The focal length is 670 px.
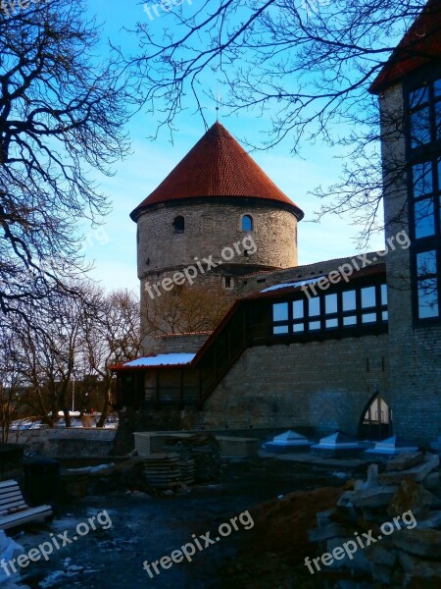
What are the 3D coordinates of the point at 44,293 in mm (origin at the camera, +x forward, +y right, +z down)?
(10727, -2834, -24)

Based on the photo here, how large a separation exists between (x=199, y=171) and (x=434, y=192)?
25739 mm

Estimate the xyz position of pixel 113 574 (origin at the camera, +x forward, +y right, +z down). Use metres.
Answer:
(6.61, -1.07, 2.78)

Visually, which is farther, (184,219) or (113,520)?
(184,219)

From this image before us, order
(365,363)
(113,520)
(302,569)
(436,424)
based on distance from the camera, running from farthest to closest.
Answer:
(365,363) → (436,424) → (113,520) → (302,569)

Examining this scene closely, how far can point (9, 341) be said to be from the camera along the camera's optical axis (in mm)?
11188

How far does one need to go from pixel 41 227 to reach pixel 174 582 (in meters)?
5.91

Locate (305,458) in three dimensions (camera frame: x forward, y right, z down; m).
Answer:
(17.42, 2.22, 4.30)

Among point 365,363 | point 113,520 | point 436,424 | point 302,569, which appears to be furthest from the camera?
point 365,363

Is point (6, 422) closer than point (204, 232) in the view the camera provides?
Yes

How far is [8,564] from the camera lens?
21.5ft

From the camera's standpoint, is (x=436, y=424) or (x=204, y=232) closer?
(x=436, y=424)

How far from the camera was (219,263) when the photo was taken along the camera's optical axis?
127 ft

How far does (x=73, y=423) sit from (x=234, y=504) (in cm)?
3615

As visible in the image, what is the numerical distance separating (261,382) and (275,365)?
1005 mm

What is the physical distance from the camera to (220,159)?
42062 mm

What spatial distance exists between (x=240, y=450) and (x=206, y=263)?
71.7 feet

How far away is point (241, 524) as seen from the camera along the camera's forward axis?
8641 millimetres

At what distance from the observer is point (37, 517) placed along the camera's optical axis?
8508 millimetres

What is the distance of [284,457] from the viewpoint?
17.7 m

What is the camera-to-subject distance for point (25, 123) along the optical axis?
11.1 metres

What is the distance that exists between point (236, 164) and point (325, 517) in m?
36.8

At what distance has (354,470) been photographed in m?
13.1
